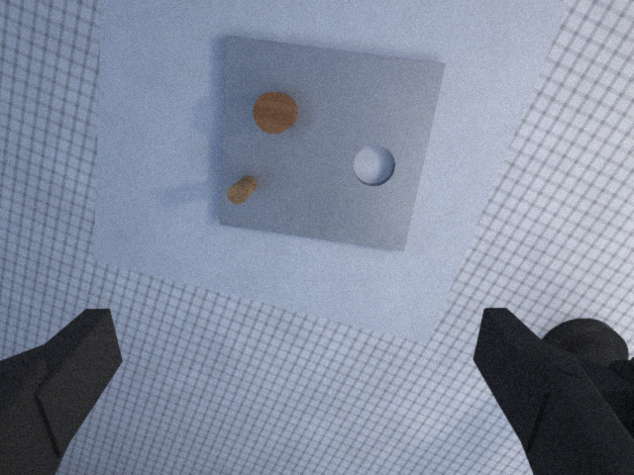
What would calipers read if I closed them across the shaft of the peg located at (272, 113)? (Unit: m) 0.04 m
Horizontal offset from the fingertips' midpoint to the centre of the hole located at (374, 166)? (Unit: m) 0.04 m
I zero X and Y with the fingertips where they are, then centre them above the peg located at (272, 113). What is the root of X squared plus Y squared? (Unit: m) 0.07 m
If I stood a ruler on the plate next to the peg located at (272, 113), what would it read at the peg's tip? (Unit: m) 0.04 m
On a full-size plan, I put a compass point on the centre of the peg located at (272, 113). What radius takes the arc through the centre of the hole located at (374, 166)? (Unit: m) 0.11 m
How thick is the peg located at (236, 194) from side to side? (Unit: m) 0.02 m
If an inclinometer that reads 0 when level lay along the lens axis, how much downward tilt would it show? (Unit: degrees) 69°
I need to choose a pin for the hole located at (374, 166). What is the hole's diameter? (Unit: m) 0.04 m
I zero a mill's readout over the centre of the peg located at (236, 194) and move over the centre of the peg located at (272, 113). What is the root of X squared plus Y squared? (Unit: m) 0.08 m
